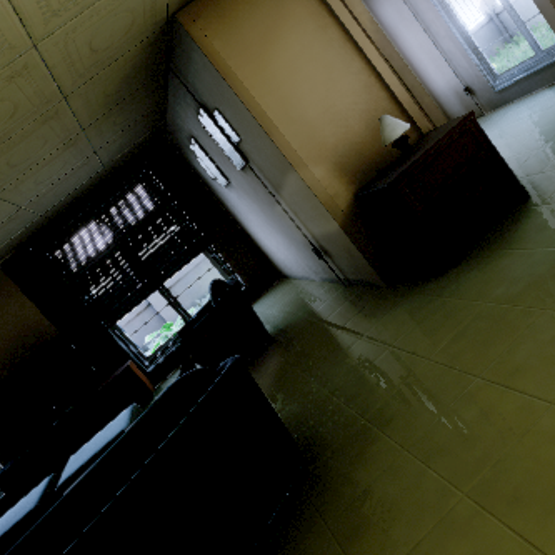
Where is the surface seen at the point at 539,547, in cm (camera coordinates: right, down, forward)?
(80, 83, 164)

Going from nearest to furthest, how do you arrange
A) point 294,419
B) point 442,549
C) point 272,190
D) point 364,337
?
point 442,549
point 294,419
point 364,337
point 272,190

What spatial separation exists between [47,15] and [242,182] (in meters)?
3.38

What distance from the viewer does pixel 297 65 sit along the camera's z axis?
4319 mm

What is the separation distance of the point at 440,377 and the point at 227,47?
299 centimetres

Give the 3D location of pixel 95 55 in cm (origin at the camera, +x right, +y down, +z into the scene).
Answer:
(-129, -158, 378)

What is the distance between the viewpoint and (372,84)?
176 inches

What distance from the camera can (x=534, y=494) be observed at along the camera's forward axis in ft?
5.96

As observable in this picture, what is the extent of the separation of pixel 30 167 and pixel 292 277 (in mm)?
3937

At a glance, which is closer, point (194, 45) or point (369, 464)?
point (369, 464)

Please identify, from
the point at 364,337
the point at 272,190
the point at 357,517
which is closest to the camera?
the point at 357,517

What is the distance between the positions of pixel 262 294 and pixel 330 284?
2.49 m

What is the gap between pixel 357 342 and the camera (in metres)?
4.03

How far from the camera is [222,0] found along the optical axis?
4.17 meters

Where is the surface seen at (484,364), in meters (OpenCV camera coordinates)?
(1.03, 0.43, 2.65)

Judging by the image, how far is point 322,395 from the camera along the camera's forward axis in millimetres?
3666

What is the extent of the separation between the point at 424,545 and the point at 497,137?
5573mm

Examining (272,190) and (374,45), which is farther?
(272,190)

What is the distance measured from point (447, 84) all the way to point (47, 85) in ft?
21.5

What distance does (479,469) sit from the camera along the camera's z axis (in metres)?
2.09

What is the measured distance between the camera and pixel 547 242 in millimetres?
3261

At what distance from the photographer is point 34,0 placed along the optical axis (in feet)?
8.80
